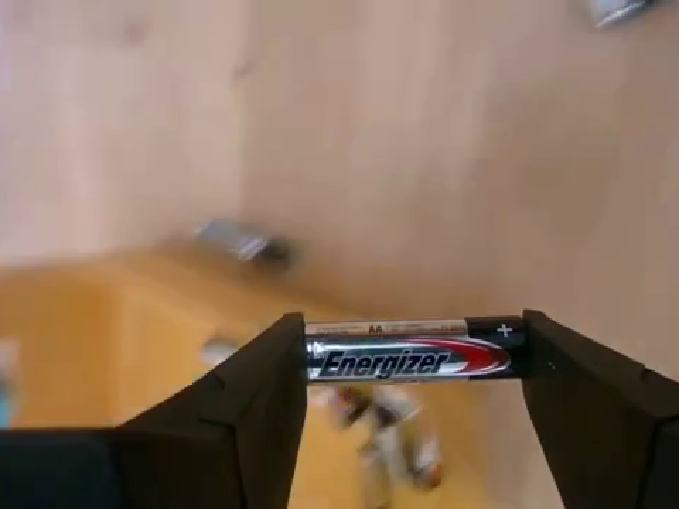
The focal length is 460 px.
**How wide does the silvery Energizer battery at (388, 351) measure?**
Probably around 0.012 meters.

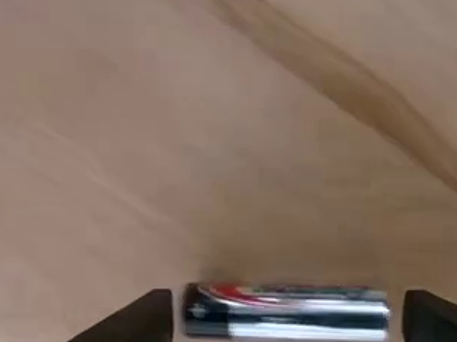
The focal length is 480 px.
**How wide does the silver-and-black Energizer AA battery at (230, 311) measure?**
Probably around 0.013 meters.

